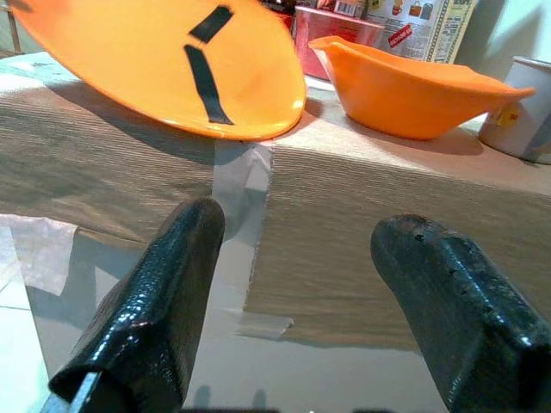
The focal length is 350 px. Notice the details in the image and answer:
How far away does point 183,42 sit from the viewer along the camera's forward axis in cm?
27.4

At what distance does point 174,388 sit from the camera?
0.06m

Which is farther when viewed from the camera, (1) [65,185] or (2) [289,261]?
(2) [289,261]

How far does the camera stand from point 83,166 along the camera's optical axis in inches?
8.98

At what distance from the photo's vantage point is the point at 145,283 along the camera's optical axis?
61 mm

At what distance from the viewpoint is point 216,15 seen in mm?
310

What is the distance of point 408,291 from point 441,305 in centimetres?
1.5

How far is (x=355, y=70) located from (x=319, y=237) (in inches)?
5.36

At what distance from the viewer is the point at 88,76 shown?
20.0 cm

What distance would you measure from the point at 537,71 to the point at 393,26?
0.31 metres

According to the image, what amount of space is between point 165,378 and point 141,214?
0.654 feet

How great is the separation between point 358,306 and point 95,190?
0.24m

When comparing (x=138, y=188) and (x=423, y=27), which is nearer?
(x=138, y=188)

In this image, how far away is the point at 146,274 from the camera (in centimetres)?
6.3

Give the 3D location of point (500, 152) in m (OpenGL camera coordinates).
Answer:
(0.217, 0.051, -0.343)

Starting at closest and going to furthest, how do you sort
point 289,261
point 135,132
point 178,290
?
1. point 178,290
2. point 135,132
3. point 289,261

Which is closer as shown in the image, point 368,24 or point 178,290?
point 178,290

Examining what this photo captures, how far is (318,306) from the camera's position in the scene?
0.33 metres

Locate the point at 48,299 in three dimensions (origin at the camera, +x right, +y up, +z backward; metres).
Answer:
(-0.225, -0.093, -0.332)

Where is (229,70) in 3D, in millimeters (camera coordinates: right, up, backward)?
(-43, 111, -289)

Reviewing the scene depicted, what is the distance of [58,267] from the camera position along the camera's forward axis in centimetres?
26.1

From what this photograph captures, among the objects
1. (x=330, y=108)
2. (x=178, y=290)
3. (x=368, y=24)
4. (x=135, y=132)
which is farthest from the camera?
(x=368, y=24)

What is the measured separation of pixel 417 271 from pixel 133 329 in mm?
61
